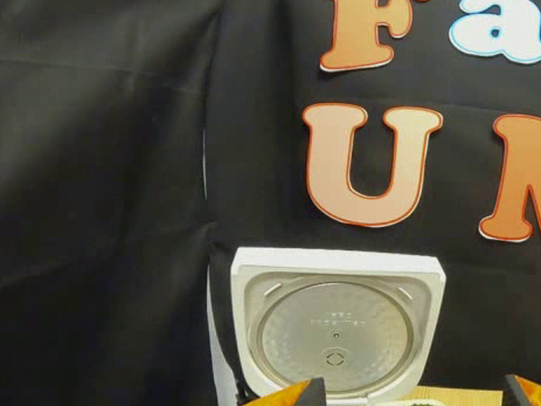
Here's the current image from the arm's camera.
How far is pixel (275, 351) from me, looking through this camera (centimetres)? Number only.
43.1
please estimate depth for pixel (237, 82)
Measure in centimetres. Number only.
99.0
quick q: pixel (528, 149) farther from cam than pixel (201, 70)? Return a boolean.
false
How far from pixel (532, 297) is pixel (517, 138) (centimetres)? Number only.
42.8
